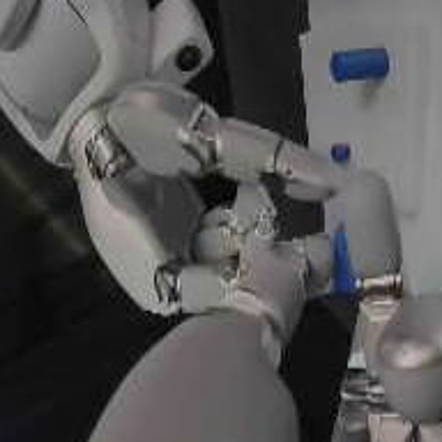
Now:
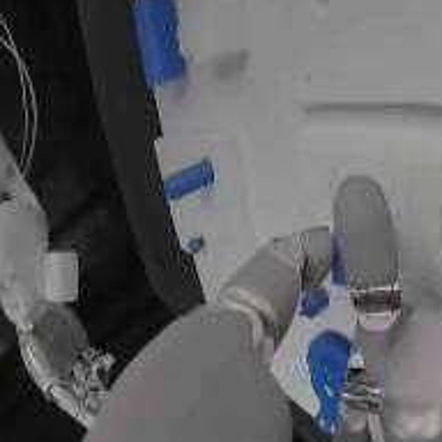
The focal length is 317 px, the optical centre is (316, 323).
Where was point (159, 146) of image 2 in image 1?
[306, 40]
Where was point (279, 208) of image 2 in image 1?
out of view
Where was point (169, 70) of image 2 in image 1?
out of view
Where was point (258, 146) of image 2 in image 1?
out of view
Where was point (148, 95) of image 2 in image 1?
out of view
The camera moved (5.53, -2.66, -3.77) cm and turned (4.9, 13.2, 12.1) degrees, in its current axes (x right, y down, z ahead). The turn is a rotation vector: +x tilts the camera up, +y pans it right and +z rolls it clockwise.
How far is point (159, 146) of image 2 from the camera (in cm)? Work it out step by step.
Same point in image 1: (306, 40)
Lens distortion: too large to triangulate
Depth: about 27.6 cm
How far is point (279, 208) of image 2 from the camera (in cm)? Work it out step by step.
Same point in image 1: out of view, so can't triangulate
Depth: about 20.4 cm
